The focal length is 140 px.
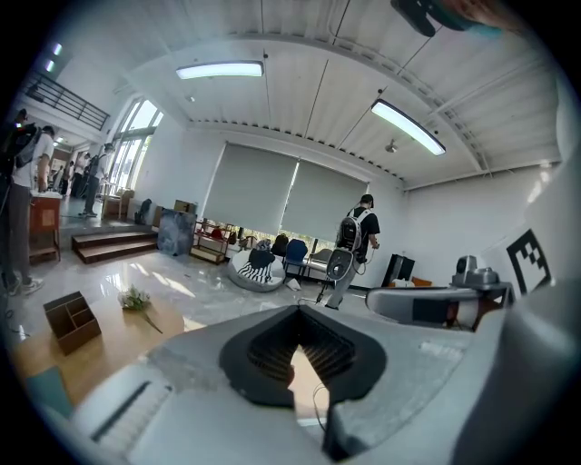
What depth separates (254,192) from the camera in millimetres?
2719

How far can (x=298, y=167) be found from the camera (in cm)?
276.0

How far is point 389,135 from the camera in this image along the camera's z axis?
5.323 feet

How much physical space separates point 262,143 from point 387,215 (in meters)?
3.240

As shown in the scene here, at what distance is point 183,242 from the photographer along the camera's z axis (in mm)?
2112

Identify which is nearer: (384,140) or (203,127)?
(384,140)

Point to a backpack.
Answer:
(349,244)

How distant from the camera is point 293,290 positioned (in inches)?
86.19

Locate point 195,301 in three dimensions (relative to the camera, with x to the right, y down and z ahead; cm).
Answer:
(-104.7, 69.1, 116.5)

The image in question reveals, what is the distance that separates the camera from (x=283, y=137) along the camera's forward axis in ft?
7.882

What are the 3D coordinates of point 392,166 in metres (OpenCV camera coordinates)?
(2.098, -1.508, 2.407)

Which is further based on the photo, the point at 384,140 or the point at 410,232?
the point at 410,232

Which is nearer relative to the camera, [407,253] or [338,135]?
[338,135]

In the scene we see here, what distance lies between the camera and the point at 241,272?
6.154ft

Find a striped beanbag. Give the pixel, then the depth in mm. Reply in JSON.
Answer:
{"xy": [258, 272], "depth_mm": 2052}

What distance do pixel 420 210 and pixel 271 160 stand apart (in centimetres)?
342.3

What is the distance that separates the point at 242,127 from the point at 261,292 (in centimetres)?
316.0

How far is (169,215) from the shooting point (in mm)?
1874

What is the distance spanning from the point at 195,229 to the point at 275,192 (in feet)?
5.994

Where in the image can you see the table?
(119, 341)
